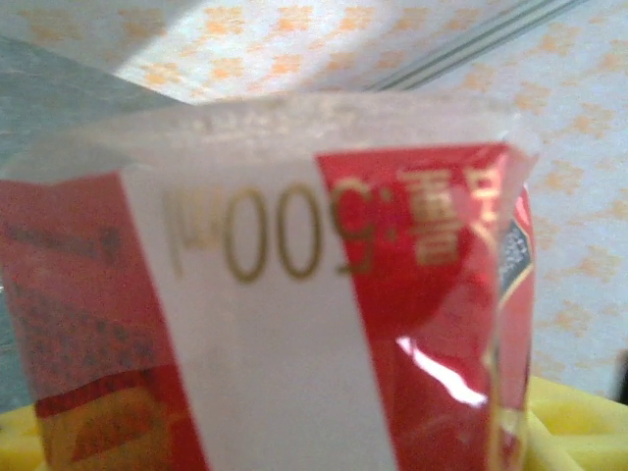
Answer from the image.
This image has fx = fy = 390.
Input: Say the depth of the point at (x=130, y=90).
Output: 52.8 centimetres
Input: Distance of the point at (x=545, y=407) from the lens?
Output: 6.9 centimetres
Input: Give me the depth of the point at (x=549, y=192).
Output: 61.8 centimetres
Input: Can you tell how far the point at (x=394, y=74) is from the camera?
Output: 70.9 centimetres
Input: I wonder if the point at (x=84, y=123) is further away from the camera than the point at (x=612, y=351).
Output: no
Input: At what distance from the camera does the point at (x=86, y=93) appear?
Output: 46.9 centimetres
